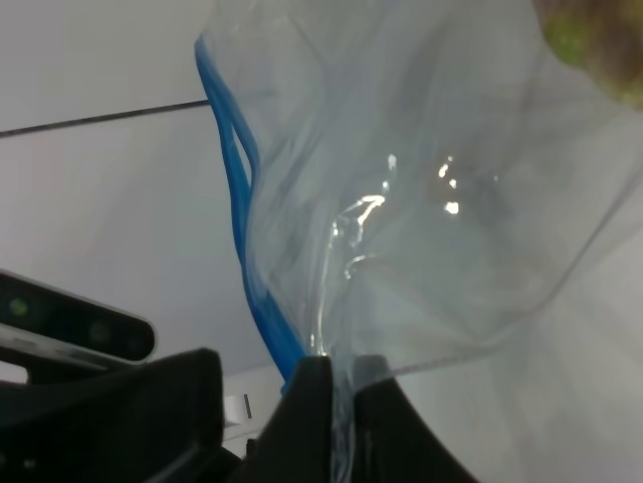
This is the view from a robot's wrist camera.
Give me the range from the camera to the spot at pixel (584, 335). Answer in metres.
0.326m
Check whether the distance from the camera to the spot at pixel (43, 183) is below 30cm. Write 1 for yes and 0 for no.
0
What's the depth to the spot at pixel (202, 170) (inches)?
26.5in
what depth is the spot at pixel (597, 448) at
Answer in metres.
0.324m
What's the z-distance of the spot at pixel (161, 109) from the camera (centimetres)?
64.5cm
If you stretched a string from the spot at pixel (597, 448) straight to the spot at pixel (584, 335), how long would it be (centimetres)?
6.0cm
